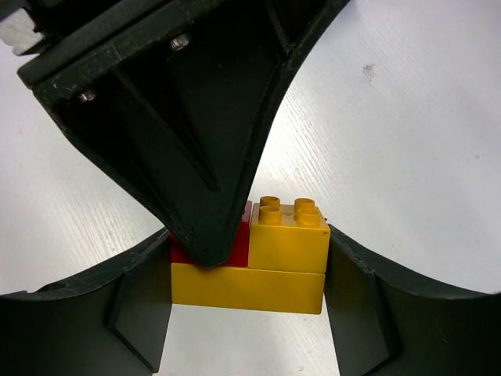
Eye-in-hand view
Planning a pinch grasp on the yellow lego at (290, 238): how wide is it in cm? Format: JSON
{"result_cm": 3.1}
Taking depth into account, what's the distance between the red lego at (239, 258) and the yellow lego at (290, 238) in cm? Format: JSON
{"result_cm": 2.2}
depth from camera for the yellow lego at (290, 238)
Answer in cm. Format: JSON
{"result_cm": 12.2}
